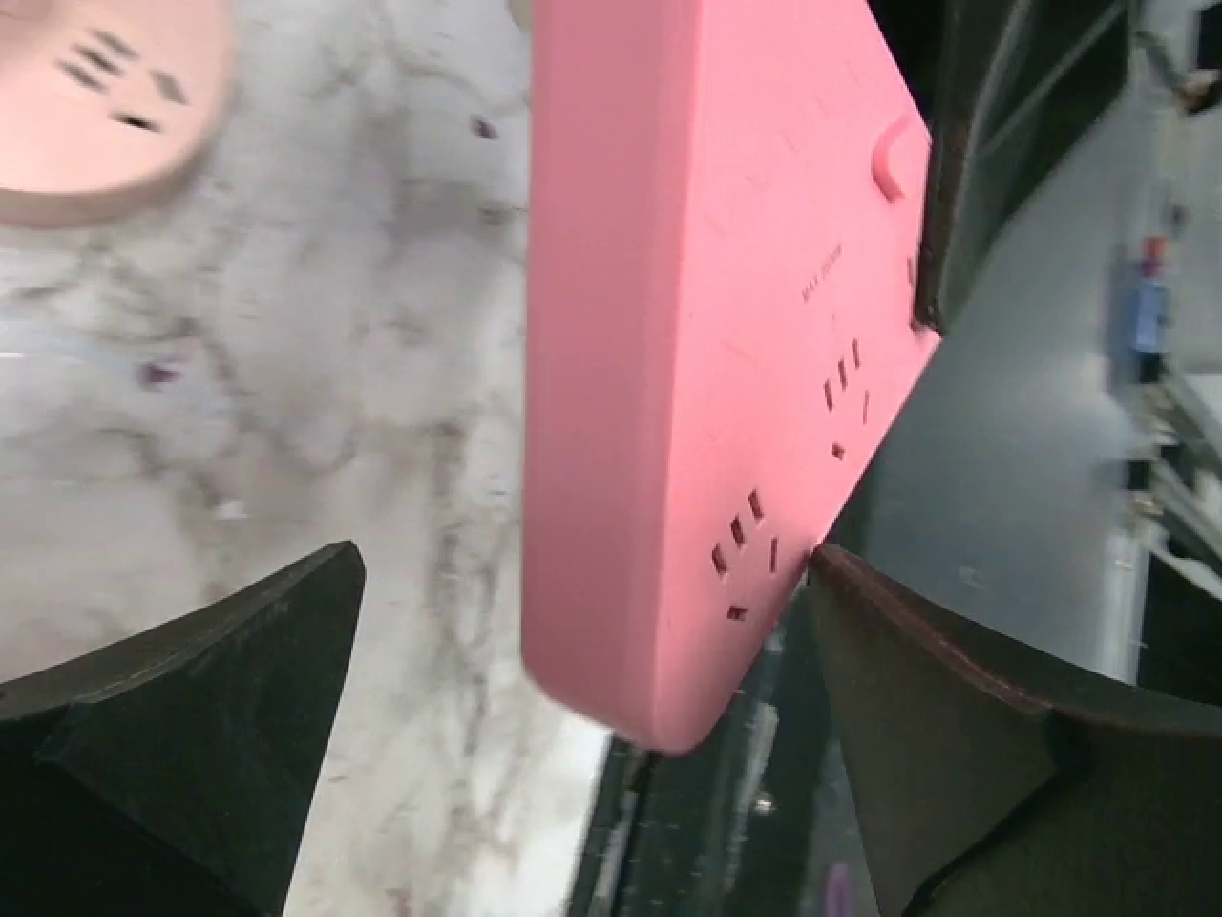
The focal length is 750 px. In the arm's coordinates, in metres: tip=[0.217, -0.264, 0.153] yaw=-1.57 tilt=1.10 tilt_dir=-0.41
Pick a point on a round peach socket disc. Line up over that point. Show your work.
Round peach socket disc: pixel (111, 85)
Spot straight below the gripper: (583, 562)
Error right in the image ≈ -0.078 m
Error up in the image ≈ 0.121 m
Image right, in the arm's axes = (cos(yaw), sin(yaw)) = (cos(-1.57), sin(-1.57)) = (0.001, -1.000)
Image up, in the arm's axes = (-sin(yaw), cos(yaw)) = (1.000, 0.001)
Move = error right × image right + error up × image up = -0.078 × (0.001, -1.000) + 0.121 × (1.000, 0.001) = (0.121, 0.078) m
Target = tip + move = (0.217, -0.264) + (0.121, 0.078) = (0.338, -0.186) m
Length of the move = √(0.121² + 0.078²) = 0.144 m
Lined up to begin with (within 0.02 m)? 0.144 ≥ 0.02, so no
